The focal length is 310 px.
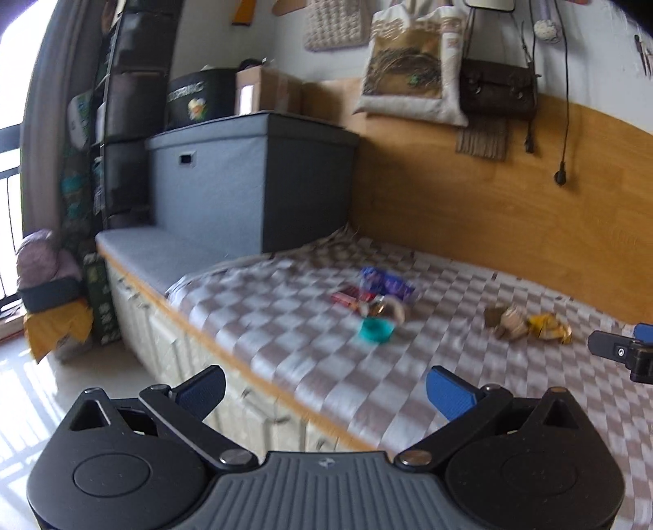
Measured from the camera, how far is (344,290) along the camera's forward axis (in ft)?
1.874

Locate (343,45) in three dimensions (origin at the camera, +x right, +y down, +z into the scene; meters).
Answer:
(0.057, -0.812, 0.731)

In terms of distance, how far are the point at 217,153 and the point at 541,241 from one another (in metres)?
0.858

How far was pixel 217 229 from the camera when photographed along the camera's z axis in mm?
775

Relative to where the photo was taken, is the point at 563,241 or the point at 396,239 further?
the point at 396,239

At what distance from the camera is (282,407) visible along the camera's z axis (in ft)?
1.518

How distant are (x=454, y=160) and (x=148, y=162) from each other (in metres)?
1.101

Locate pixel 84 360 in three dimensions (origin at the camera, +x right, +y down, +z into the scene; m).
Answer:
(-1.096, 0.285, 1.042)

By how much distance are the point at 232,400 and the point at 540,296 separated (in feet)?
2.537

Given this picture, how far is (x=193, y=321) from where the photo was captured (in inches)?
19.00

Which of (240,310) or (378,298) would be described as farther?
(378,298)

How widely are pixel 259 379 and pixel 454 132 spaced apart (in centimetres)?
74.3

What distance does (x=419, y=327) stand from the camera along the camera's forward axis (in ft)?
1.656

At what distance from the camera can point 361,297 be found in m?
0.555

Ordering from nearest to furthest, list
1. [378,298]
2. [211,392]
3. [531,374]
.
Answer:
[211,392], [531,374], [378,298]

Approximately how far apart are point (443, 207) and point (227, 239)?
583 mm

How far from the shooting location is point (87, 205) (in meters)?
1.134

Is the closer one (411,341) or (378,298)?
(411,341)

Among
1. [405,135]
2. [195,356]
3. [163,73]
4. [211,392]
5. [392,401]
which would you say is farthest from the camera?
[163,73]

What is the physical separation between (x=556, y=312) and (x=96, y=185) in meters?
1.770

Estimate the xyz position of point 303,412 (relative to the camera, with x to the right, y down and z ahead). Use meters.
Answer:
(-0.029, 0.150, 0.376)

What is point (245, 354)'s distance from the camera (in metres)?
0.414

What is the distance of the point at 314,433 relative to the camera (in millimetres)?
435
